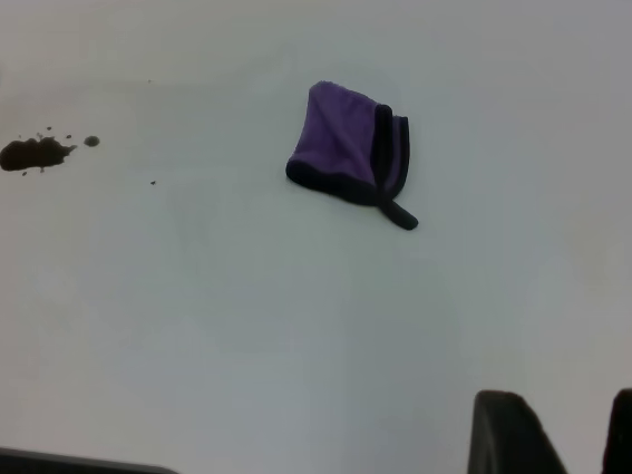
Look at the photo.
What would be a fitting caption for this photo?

A folded purple cloth and a dark spill on a pale surface.

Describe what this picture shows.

A purple cloth with black edging lies on a pale, smooth surface with a dark spill and a few droplets at the left, while dark gripper tips poke in at the bottom right.

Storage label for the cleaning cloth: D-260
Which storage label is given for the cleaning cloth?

The cleaning cloth's storage label is D-260.

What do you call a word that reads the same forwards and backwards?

A palindrome

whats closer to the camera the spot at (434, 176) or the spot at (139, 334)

The spot at (139, 334).

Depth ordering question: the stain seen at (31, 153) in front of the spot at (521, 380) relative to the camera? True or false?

False.

